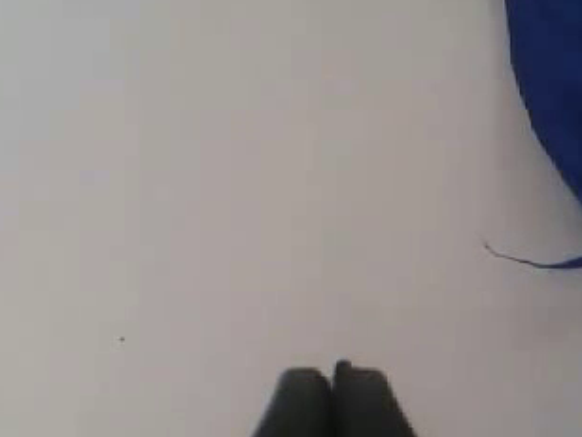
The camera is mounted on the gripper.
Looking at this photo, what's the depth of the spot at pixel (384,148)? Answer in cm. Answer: Roughly 30.9 centimeters.
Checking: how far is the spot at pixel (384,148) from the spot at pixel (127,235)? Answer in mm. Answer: Roughly 89 millimeters.
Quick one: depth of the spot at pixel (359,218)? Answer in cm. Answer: Roughly 30.3 centimeters.
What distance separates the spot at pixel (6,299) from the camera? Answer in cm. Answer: Roughly 29.9 centimeters.
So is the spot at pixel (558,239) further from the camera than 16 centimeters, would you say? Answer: Yes.
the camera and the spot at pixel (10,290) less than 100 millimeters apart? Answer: No.
